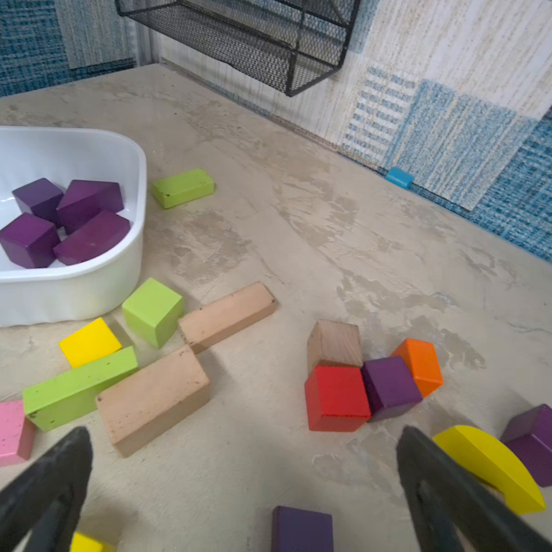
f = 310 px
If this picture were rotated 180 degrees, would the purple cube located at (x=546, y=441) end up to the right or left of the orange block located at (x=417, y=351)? left
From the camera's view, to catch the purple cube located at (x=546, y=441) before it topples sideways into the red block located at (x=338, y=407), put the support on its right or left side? left
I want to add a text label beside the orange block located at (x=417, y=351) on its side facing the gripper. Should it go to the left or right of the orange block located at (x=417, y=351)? left
